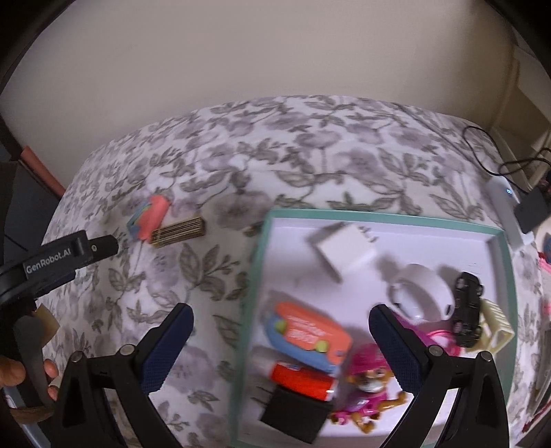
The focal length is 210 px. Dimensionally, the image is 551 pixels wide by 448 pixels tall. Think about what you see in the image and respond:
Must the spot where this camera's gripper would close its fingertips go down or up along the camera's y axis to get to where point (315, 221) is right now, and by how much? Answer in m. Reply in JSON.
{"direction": "up", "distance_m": 0.058}

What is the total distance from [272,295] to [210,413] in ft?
0.473

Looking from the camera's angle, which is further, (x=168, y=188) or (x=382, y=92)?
(x=382, y=92)

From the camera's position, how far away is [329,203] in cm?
23.4

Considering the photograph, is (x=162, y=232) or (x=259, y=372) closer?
(x=259, y=372)

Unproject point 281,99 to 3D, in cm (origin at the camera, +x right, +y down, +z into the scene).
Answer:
(0.3, -29.2, 36.0)

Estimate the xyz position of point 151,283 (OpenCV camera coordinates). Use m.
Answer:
(-0.163, 0.051, 0.231)

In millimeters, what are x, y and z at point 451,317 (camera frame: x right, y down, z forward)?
(164, 71, 143)

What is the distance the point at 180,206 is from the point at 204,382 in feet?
0.744

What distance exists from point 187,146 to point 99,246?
287 mm

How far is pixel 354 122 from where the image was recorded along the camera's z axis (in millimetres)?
294

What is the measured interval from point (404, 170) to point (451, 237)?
109mm

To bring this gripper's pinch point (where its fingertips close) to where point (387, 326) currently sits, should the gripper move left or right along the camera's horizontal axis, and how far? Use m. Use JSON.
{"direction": "right", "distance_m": 0.049}

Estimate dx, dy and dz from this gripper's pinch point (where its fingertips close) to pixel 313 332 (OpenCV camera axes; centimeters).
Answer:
(2.6, 3.5, 2.8)

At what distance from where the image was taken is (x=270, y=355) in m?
0.174

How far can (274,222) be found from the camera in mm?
219

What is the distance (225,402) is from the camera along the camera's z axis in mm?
160

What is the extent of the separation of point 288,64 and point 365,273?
41.1cm

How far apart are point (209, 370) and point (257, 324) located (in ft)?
0.240

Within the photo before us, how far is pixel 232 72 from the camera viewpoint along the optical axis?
340 millimetres

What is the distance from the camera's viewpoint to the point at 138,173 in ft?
1.137

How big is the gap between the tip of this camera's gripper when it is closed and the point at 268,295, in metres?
0.072

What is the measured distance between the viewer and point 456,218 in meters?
0.197

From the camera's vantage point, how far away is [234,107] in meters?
0.378

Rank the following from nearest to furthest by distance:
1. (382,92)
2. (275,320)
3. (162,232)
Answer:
(275,320)
(162,232)
(382,92)

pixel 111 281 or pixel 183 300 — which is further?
pixel 111 281

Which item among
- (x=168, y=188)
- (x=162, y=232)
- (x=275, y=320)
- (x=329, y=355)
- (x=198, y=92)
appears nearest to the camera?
(x=329, y=355)
